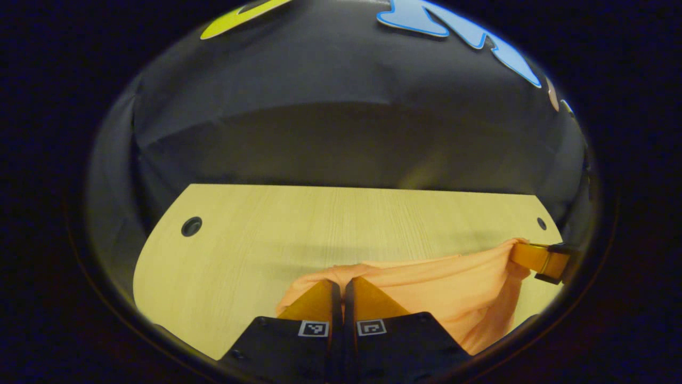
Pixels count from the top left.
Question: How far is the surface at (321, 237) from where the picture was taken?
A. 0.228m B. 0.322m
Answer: B

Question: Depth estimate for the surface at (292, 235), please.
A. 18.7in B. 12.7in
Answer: B

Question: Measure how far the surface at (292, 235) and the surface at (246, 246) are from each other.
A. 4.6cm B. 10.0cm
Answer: B

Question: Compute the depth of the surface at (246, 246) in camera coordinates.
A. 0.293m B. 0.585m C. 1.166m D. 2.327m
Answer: A

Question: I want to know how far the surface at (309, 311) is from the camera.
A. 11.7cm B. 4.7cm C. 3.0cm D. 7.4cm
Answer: D

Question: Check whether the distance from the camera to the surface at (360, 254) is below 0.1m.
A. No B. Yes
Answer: A

